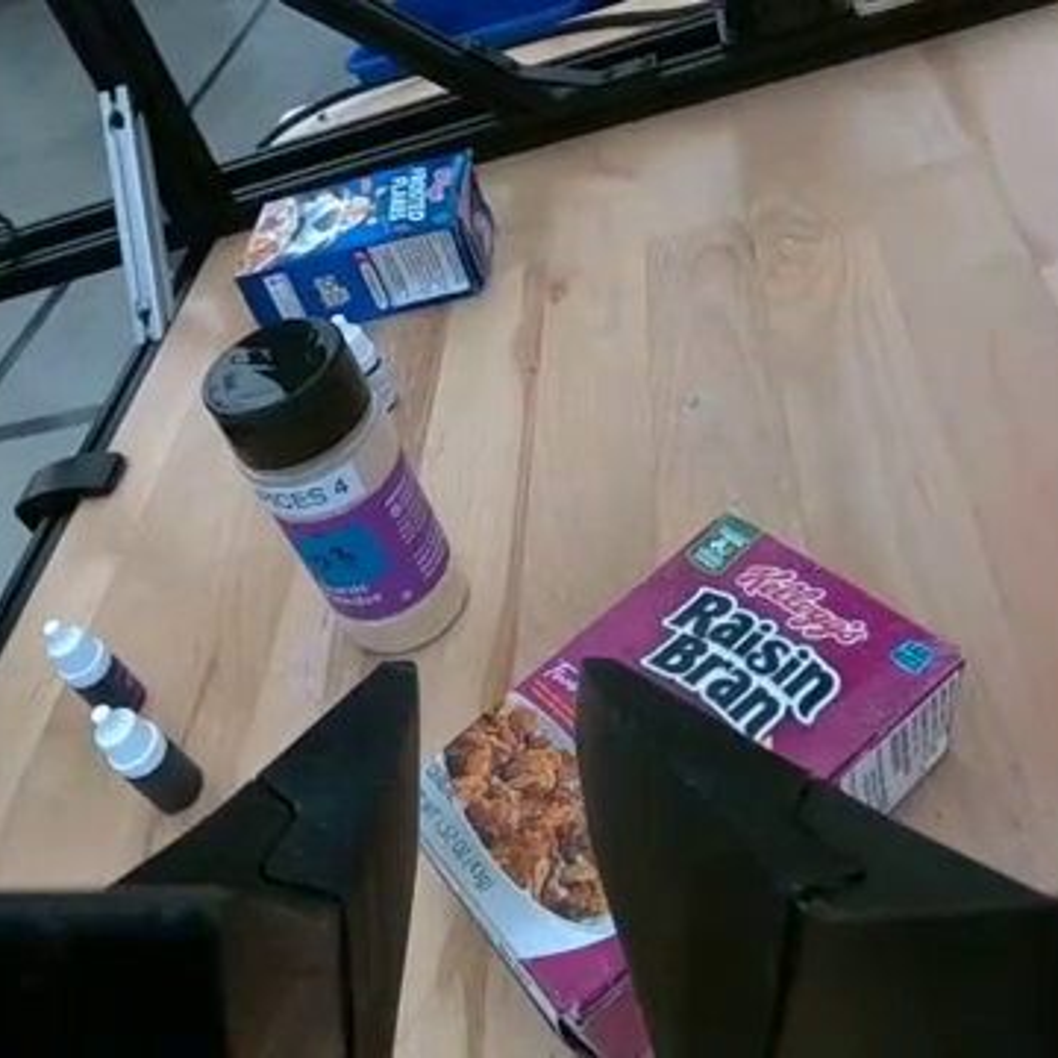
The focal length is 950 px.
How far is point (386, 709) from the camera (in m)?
0.090
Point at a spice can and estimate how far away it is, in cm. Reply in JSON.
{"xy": [333, 483], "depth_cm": 27.4}
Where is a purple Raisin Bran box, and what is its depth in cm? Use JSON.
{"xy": [750, 653], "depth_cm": 22.8}
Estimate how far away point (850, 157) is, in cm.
43.1
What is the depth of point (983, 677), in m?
0.248
